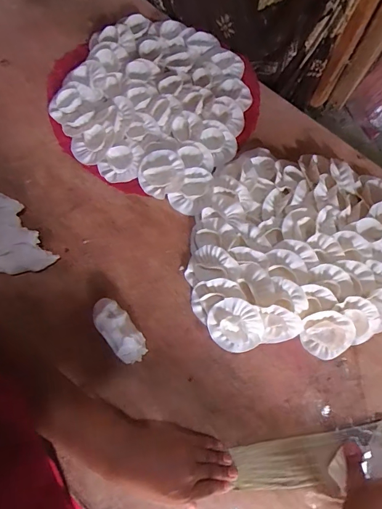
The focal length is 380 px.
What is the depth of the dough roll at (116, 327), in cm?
50.2
